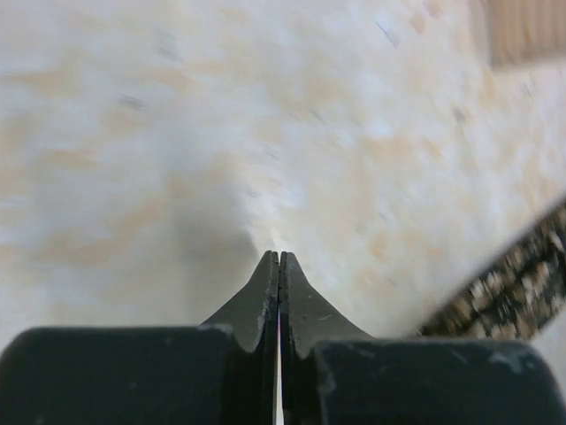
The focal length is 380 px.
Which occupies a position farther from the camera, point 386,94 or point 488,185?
point 488,185

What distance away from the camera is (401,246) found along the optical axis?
0.198m

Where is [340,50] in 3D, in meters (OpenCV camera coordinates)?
(0.026, -0.073, 0.173)

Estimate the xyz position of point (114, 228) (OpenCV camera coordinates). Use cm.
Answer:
(-6.2, 0.6, 14.0)

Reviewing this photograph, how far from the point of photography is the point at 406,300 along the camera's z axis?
0.203 meters

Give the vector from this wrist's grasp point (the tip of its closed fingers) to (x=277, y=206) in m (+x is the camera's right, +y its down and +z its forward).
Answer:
(-0.001, -0.022, 0.017)

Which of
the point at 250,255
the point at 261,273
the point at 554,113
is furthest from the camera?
the point at 554,113

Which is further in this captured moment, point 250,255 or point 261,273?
point 250,255

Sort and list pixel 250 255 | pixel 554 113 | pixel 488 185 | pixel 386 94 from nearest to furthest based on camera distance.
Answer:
1. pixel 250 255
2. pixel 386 94
3. pixel 488 185
4. pixel 554 113

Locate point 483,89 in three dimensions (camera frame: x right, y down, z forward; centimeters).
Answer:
(11.2, -6.9, 21.4)

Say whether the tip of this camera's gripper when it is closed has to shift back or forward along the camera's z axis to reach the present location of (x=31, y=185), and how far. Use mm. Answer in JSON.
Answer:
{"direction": "back", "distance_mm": 22}

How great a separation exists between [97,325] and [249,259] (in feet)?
0.209

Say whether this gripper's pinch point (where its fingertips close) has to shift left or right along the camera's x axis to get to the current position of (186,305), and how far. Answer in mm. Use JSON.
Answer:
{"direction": "left", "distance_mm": 38}

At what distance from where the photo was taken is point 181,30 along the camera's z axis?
14.4 centimetres

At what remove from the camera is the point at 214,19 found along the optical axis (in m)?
0.149

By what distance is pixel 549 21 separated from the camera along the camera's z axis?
0.185 m

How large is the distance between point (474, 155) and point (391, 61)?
0.075 metres

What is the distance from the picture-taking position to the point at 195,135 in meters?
0.149

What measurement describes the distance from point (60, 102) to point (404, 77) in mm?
153

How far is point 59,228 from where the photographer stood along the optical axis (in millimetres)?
132

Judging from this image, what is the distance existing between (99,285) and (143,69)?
0.081 meters

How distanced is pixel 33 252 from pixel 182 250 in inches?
2.00

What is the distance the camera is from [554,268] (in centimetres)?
24.3

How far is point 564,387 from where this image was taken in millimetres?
274

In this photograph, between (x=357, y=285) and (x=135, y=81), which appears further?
(x=357, y=285)

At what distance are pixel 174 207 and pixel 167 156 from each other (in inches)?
0.78

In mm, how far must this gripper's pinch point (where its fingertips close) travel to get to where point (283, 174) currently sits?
40
